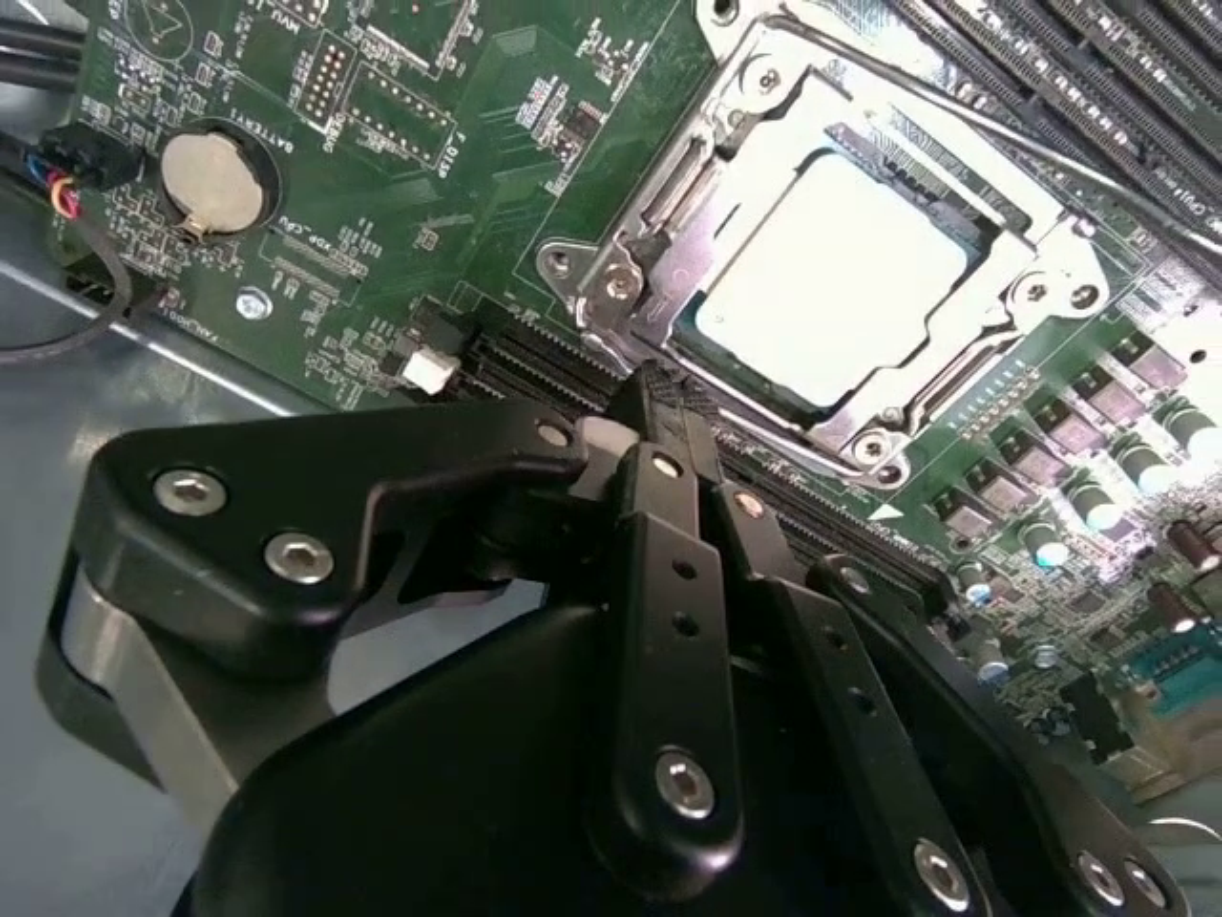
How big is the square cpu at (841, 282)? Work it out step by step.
Physical span ~ 4.3 cm
Endpoints: (766, 375), (907, 201)
Apparent span = sqrt((907 - 766)**2 + (375 - 201)**2) = 224 px
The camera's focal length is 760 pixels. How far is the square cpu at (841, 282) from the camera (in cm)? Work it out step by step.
Distance = focal length * physical span / apparent span = 760 * 4.3 / 224 = 14.6 cm
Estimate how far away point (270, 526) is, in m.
0.072
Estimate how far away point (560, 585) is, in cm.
11.1
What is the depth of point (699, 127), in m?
0.137
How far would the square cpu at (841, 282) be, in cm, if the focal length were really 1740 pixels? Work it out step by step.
Distance = focal length * physical span / apparent span = 1740 * 4.3 / 224 = 33.4 cm
